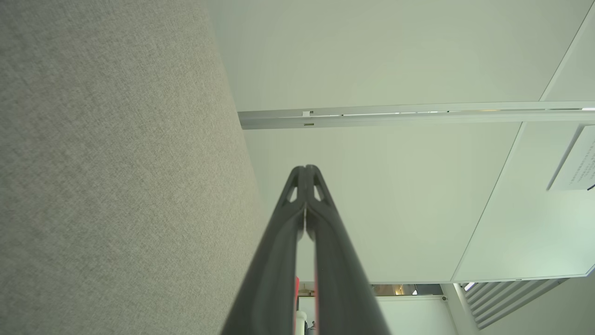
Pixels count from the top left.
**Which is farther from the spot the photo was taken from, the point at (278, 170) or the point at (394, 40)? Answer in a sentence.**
Of the two, the point at (278, 170) and the point at (394, 40), the farther is the point at (278, 170).

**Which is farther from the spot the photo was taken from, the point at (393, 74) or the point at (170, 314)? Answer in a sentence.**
Of the two, the point at (393, 74) and the point at (170, 314), the farther is the point at (393, 74).

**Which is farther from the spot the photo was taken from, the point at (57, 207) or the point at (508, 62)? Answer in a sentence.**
Of the two, the point at (57, 207) and the point at (508, 62), the farther is the point at (508, 62).

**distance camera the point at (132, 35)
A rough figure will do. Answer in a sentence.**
The point at (132, 35) has a depth from the camera of 17 centimeters.

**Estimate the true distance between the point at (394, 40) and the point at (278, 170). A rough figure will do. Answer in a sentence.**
The segment joining the point at (394, 40) and the point at (278, 170) has a length of 58 centimeters.

